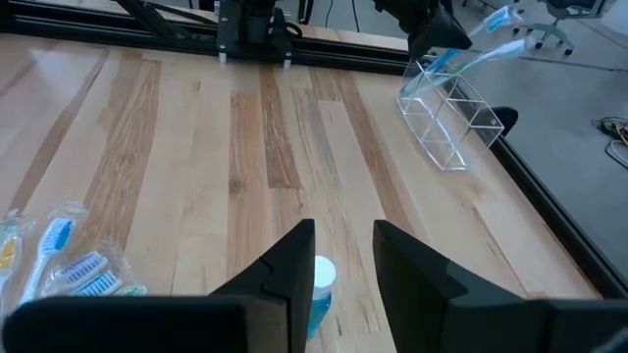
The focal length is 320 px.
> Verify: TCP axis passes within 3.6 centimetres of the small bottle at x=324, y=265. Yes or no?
No
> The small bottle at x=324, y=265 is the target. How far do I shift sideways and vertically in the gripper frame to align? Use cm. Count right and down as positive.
[-0.4, 7.1]
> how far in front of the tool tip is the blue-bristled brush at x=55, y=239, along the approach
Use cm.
11.3
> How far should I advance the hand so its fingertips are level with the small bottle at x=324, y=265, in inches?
3.1
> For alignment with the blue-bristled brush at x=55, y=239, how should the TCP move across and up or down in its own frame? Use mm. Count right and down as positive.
[-209, 73]
